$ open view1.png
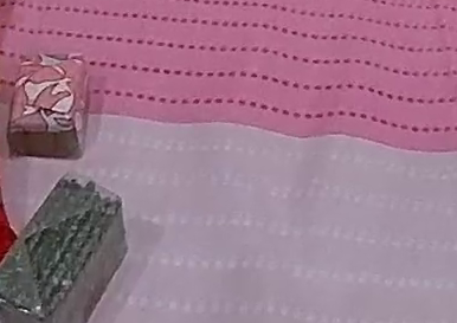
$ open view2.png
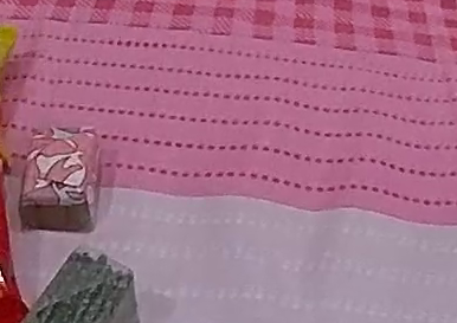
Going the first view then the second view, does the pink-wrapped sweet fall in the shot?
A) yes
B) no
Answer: A
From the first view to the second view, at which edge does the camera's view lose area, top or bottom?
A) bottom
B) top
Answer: A
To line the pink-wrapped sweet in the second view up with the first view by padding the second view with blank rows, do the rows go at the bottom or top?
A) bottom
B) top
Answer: A
